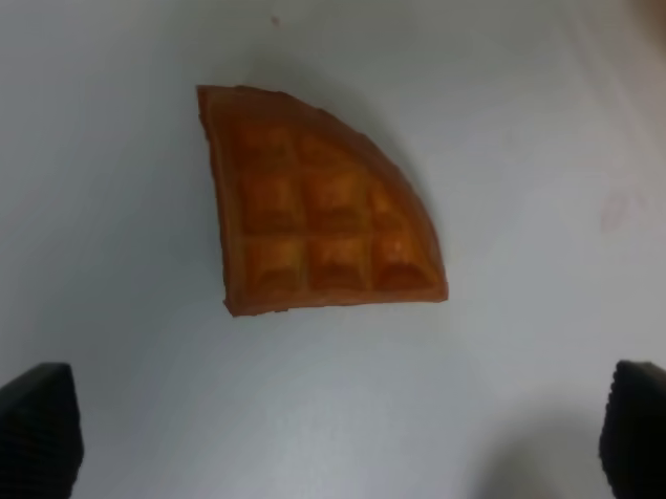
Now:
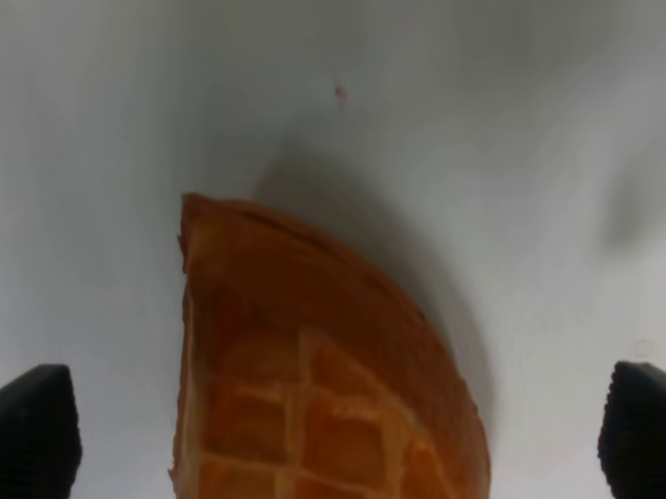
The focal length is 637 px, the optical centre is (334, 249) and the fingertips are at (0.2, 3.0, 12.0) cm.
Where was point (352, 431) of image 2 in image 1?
[331, 192]
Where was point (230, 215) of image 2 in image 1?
[227, 87]
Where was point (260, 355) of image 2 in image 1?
[263, 153]
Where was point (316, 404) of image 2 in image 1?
[305, 177]
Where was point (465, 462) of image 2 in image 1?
[405, 200]
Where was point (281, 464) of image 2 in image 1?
[295, 233]
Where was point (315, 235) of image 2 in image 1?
[280, 92]
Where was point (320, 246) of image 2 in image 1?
[284, 97]
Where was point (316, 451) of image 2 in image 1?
[313, 216]
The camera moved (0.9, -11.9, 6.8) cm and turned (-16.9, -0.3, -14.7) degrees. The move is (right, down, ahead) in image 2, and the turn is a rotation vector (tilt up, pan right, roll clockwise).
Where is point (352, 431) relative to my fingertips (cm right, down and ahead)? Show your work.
Same point in image 1: (331, 192)
Lens distortion: small
With the camera's turn undone = (331, 192) rotated by (16.9, 0.3, 14.7) degrees = (375, -5)
Parallax in y = -5 - 431 = -436 px
Pixels from centre = -5 - 249 = -254 px
Depth = (focal length × move down - pixels from centre × move ahead) / parallax = (637 × (-11.9) - (-254) × 6.8) / (-436) = (-7580.3 - (-1727.2)) / (-436) = -5853.1 / (-436) = 13.4 cm
Right of the camera = (x - centre x) × depth / focal length = (352 - 334) × 13.4 / 637 = 0.4 cm
Down from the camera = (y - centre y) × depth / focal length = (431 - 249) × 13.4 / 637 = 3.8 cm
From the fingertips = (right, down, depth) - fingertips = (0.4, 3.8, 13.4) - (0.2, 3.0, 12.0) = (0.2, 0.8, 1.4) cm
Between the fingers? maybe
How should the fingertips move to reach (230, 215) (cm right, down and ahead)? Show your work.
Same point in image 1: (227, 87)
Lens distortion: small
With the camera's turn undone = (227, 87) rotated by (16.9, 0.3, 14.7) degrees = (293, -160)
Parallax in y = -160 - 215 = -375 px
Pixels from centre = -160 - 249 = -409 px
Depth = (focal length × move down - pixels from centre × move ahead) / parallax = (637 × (-11.9) - (-409) × 6.8) / (-375) = (-7580.3 - (-2781.2)) / (-375) = -4799.1 / (-375) = 12.8 cm
Right of the camera = (x - centre x) × depth / focal length = (230 - 334) × 12.8 / 637 = -2.1 cm
Down from the camera = (y - centre y) × depth / focal length = (215 - 249) × 12.8 / 637 = -0.7 cm
From the fingertips = (right, down, depth) - fingertips = (-2.1, -0.7, 12.8) - (0.2, 3.0, 12.0) = (-2.3, -3.7, 0.8) cm
Between the fingers? no
